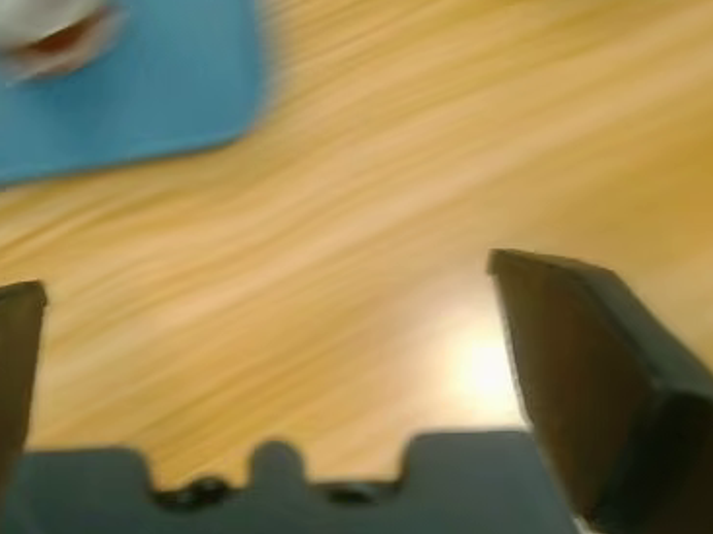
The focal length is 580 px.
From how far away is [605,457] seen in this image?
86 millimetres

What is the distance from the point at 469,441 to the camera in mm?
59

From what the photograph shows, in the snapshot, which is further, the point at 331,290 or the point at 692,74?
the point at 692,74

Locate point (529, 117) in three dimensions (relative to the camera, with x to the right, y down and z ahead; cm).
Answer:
(8.4, -7.3, 30.9)

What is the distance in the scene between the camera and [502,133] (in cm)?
30.5

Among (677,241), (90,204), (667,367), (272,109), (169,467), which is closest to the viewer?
(667,367)

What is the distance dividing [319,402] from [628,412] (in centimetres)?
19.0

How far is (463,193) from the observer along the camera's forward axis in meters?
0.295

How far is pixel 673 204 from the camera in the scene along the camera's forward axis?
1.024ft

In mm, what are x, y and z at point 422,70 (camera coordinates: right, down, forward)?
(31, -97, 306)

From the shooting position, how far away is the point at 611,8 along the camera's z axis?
1.081 ft

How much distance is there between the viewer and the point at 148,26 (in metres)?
0.284

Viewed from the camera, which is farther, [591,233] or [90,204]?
[591,233]

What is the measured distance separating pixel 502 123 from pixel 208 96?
14.5 cm

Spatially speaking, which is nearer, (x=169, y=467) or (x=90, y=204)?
(x=169, y=467)

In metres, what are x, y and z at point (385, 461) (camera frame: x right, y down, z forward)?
(0.013, 0.088, 0.259)

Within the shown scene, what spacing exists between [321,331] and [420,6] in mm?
173

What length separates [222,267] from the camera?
0.872 ft

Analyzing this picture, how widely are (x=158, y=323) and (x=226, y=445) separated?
6.4 centimetres

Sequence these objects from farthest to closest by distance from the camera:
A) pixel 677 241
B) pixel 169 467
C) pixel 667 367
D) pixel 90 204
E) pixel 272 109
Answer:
pixel 677 241 > pixel 272 109 > pixel 90 204 > pixel 169 467 > pixel 667 367

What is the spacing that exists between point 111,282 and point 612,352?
0.224 metres

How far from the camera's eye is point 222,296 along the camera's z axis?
0.862ft

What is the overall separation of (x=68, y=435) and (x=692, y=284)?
0.302 metres
